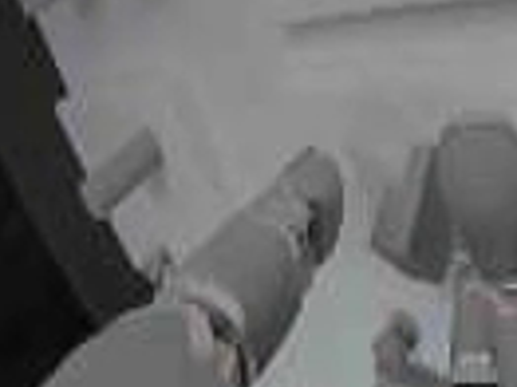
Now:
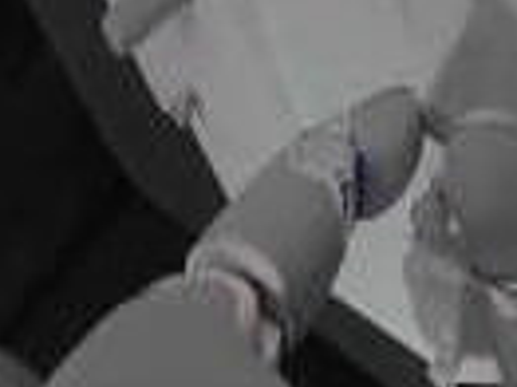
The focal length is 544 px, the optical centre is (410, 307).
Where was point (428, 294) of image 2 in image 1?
out of view
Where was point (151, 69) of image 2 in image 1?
[125, 230]
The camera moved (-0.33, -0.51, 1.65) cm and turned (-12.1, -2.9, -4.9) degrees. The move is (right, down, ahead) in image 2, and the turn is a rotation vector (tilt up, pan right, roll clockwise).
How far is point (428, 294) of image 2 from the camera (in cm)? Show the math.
Match in image 1: out of view, so can't triangulate
Depth by eye ≈ 22.1 cm
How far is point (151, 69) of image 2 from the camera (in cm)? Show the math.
Match in image 1: (125, 230)
Lens distortion: too large to triangulate
Depth by eye ≈ 27.8 cm
